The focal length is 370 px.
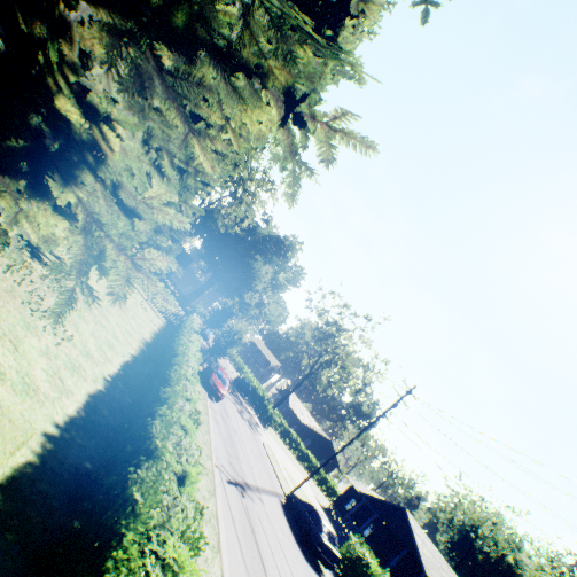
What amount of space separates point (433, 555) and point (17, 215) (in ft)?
129

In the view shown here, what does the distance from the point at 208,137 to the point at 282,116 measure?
3.41 feet

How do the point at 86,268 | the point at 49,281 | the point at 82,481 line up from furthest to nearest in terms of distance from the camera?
the point at 49,281
the point at 82,481
the point at 86,268

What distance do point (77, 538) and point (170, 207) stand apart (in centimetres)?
504

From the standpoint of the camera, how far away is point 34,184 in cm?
405

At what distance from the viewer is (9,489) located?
4707 millimetres

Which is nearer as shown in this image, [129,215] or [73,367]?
[129,215]

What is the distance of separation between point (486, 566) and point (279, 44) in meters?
70.7

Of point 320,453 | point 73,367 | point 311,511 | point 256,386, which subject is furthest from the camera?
point 320,453

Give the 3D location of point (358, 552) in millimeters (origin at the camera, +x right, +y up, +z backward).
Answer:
(4214, -16294, -22675)

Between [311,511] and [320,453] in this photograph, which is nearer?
[311,511]

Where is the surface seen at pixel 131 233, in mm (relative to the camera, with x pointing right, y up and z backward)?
(-1974, 684, -4439)

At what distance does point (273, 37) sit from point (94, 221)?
2929 millimetres

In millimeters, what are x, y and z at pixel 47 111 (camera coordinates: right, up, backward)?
(-2849, 2080, -4143)

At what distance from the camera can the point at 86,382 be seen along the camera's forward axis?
9.12 meters

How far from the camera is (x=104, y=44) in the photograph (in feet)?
13.6

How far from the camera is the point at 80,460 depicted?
261 inches

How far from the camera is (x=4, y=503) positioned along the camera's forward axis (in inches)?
176

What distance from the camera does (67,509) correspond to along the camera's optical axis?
17.8ft

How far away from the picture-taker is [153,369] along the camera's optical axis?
15051 millimetres

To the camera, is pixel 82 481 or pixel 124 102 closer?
pixel 124 102

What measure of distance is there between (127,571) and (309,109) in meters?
5.65

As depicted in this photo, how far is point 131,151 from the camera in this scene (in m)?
3.65
